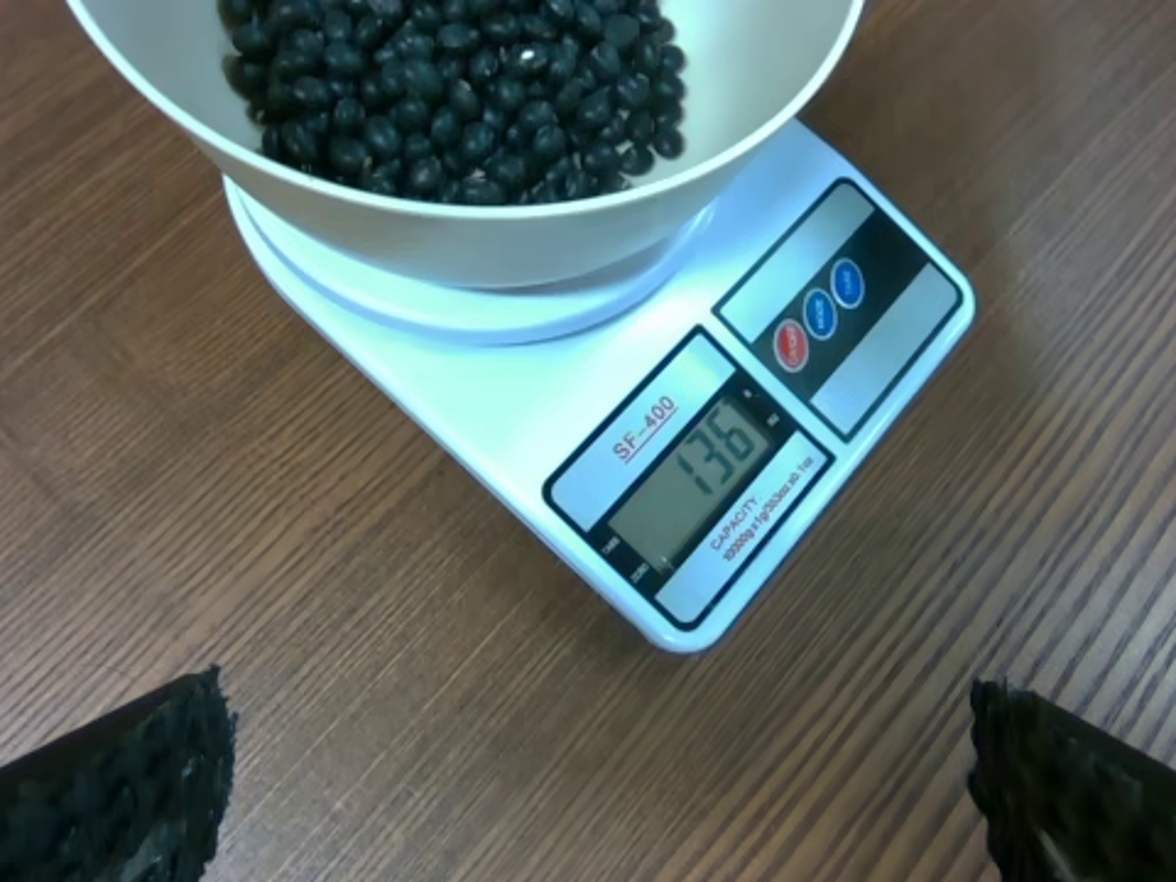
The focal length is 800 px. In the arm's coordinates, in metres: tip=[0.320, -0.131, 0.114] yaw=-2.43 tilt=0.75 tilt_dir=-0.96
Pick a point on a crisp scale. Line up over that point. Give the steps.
Crisp scale: at (670, 395)
Going straight down, the gripper lands at: (569, 697)
Offset right in the picture ~ 0.025 m
Offset up in the picture ~ 0.081 m
Picture right, in the arm's axes = (cos(yaw), sin(yaw)) = (cos(-2.43), sin(-2.43)) = (-0.757, -0.653)
Picture up, in the arm's axes = (-sin(yaw), cos(yaw)) = (0.653, -0.757)
Move = offset right * picture right + offset up * picture up = 0.025 * (-0.757, -0.653) + 0.081 * (0.653, -0.757) = (0.034, -0.078) m
Goal = tip + move = (0.320, -0.131) + (0.034, -0.078) = (0.354, -0.209) m
Length of the move = sqrt(0.034**2 + (-0.078)**2) = 0.085 m
Lined up before the move (within 0.02 m)? 0.085 >= 0.02, so no
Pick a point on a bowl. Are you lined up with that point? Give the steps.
Bowl: at (760, 45)
Going straight down, the gripper lands at: (569, 697)
Offset right in the picture ~ 0.043 m
Offset up in the picture ~ 0.163 m
Picture right, in the arm's axes = (cos(yaw), sin(yaw)) = (cos(-2.43), sin(-2.43)) = (-0.757, -0.653)
Picture up, in the arm's axes = (-sin(yaw), cos(yaw)) = (0.653, -0.757)
Move = offset right * picture right + offset up * picture up = 0.043 * (-0.757, -0.653) + 0.163 * (0.653, -0.757) = (0.074, -0.151) m
Goal = tip + move = (0.320, -0.131) + (0.074, -0.151) = (0.394, -0.282) m
Length of the move = sqrt(0.074**2 + (-0.151)**2) = 0.168 m
Lined up (within 0.02 m)? 0.168 >= 0.02, so no
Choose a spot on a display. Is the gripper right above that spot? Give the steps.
Display: at (701, 474)
Going straight down, the gripper lands at: (569, 697)
Offset right in the picture ~ 0.035 m
Offset up in the picture ~ 0.060 m
Picture right, in the arm's axes = (cos(yaw), sin(yaw)) = (cos(-2.43), sin(-2.43)) = (-0.757, -0.653)
Picture up, in the arm's axes = (-sin(yaw), cos(yaw)) = (0.653, -0.757)
Move = offset right * picture right + offset up * picture up = 0.035 * (-0.757, -0.653) + 0.060 * (0.653, -0.757) = (0.013, -0.068) m
Goal = tip + move = (0.320, -0.131) + (0.013, -0.068) = (0.333, -0.199) m
Length of the move = sqrt(0.013**2 + (-0.068)**2) = 0.069 m
Lined up (within 0.02 m)? 0.069 >= 0.02, so no
